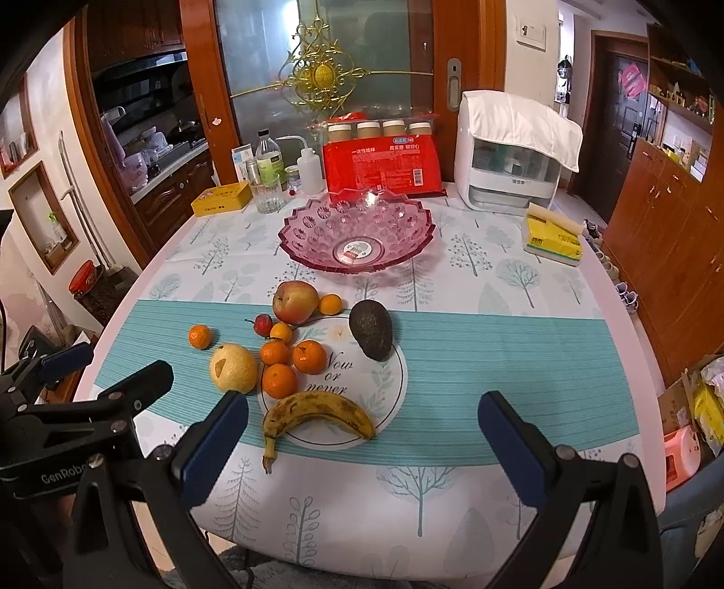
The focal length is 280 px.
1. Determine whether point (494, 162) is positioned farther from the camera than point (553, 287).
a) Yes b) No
a
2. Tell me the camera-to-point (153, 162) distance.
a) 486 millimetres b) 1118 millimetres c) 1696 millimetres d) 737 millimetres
b
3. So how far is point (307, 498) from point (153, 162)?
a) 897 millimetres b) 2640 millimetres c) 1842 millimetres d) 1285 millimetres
c
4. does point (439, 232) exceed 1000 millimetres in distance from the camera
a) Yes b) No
b
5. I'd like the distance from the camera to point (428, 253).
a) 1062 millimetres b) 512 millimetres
b
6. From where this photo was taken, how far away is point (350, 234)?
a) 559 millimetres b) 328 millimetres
a
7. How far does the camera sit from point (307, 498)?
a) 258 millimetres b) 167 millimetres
a
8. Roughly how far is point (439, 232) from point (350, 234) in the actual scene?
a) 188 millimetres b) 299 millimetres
a
